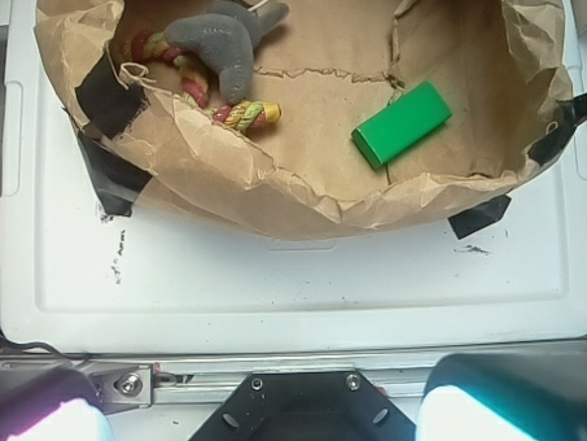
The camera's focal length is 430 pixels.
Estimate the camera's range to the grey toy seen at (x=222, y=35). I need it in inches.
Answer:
The grey toy seen at (x=222, y=35) sits about 9.8 in away.
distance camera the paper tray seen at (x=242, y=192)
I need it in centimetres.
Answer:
It's 16.8 cm away.
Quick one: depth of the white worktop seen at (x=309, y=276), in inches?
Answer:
Estimated at 11.0 in.
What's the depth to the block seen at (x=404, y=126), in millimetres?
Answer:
The camera is 282 mm from the block seen at (x=404, y=126).
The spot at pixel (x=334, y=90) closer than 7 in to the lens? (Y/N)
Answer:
N
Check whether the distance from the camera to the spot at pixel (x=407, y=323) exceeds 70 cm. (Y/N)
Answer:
N
